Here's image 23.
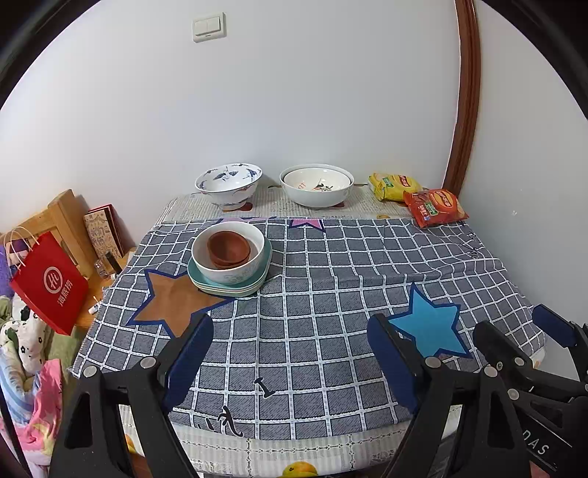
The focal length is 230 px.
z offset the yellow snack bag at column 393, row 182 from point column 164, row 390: 52cm
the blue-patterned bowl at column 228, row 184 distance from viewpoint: 62cm
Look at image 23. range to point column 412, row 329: 31cm
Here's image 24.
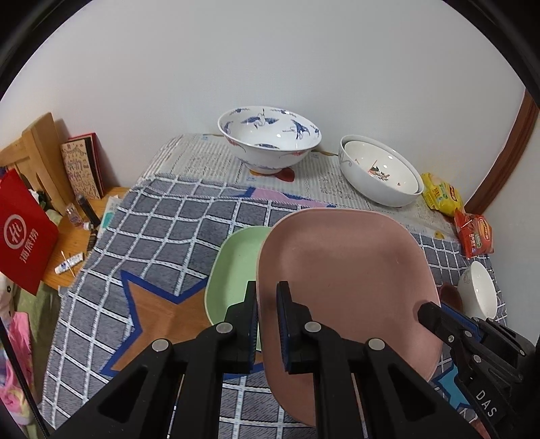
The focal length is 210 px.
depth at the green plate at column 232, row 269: 23cm
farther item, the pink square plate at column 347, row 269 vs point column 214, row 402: The pink square plate at column 347, row 269
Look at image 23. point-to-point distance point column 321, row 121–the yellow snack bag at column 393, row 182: 27cm
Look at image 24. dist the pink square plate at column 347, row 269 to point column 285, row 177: 25cm
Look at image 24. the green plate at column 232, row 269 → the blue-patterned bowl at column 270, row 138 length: 29cm
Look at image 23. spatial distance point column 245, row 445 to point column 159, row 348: 19cm
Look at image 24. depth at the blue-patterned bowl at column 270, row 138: 40cm
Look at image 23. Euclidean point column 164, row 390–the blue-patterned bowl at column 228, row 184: 63cm
